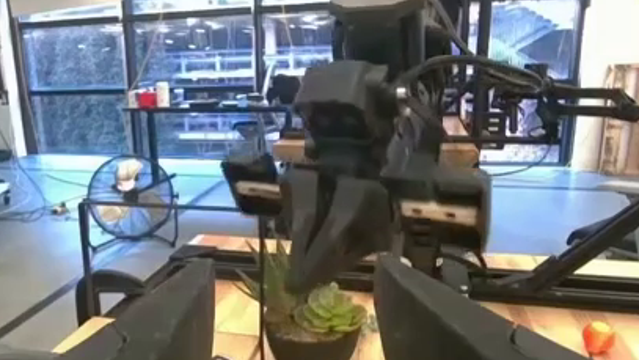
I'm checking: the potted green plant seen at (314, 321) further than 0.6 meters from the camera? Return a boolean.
False
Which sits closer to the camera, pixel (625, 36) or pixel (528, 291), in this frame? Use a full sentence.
Looking at pixel (625, 36) and pixel (528, 291), what sits nearer the lens is pixel (528, 291).
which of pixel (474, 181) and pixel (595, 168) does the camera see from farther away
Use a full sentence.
For pixel (474, 181) versus pixel (595, 168), the deeper object is pixel (595, 168).
